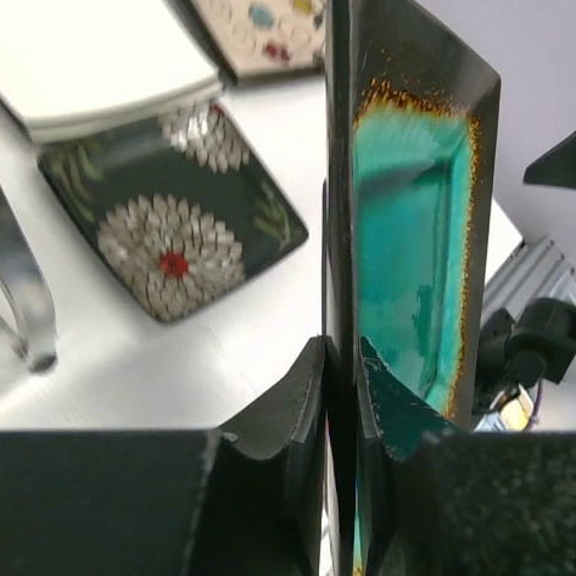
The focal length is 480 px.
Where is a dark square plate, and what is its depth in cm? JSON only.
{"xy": [168, 195], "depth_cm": 46.8}
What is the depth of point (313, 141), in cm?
61.3
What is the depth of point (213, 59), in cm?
55.8
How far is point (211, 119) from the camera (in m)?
0.51
